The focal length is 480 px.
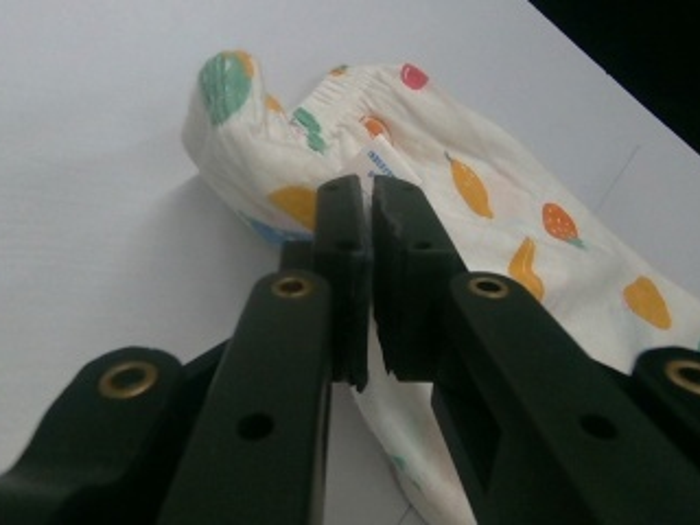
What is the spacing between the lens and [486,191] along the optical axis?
247mm

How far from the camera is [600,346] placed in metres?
0.228

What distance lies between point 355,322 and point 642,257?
0.253m

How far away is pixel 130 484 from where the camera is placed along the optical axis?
1.94 inches

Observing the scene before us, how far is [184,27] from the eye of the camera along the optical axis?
0.215 meters

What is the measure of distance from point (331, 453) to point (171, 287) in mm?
75

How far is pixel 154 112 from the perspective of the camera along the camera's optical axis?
0.605 feet

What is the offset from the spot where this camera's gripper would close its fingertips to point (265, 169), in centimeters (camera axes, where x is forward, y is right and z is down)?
(2.8, -2.4, -2.2)

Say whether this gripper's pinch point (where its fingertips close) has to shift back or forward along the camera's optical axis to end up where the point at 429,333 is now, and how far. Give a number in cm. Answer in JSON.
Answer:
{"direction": "back", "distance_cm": 1.9}

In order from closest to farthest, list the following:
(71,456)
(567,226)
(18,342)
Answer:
(71,456) < (18,342) < (567,226)

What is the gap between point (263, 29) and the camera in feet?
0.779

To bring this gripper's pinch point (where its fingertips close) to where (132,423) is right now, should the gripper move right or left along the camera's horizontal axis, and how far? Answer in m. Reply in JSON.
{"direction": "left", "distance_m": 0.026}

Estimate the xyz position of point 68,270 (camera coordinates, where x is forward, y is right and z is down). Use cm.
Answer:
(14.3, -8.7, 0.2)

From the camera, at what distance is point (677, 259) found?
29.4cm

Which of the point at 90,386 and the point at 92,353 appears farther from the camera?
the point at 92,353

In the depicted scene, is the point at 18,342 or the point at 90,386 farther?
the point at 18,342

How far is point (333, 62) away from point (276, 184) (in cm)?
13.9

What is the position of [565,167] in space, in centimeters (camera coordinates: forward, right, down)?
(29.1, 13.0, -5.8)

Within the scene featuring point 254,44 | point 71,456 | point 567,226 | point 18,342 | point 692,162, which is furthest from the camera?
point 692,162

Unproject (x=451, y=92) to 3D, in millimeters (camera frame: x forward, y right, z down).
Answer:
(280, 59, -99)

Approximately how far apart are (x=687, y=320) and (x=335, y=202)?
0.249 meters

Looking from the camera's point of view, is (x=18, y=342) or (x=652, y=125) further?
(x=652, y=125)

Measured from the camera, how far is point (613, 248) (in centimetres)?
26.7

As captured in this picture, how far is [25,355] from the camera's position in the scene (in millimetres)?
127

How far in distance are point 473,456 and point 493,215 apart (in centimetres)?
18.1

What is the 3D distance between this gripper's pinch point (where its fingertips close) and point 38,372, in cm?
9.5

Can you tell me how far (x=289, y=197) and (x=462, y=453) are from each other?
0.085 m
